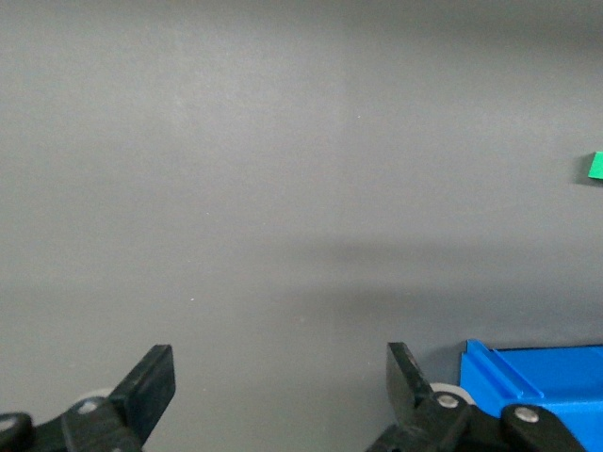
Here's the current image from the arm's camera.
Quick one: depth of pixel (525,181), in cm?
around 50.0 cm
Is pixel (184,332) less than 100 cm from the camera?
yes
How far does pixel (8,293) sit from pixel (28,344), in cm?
around 7.9 cm
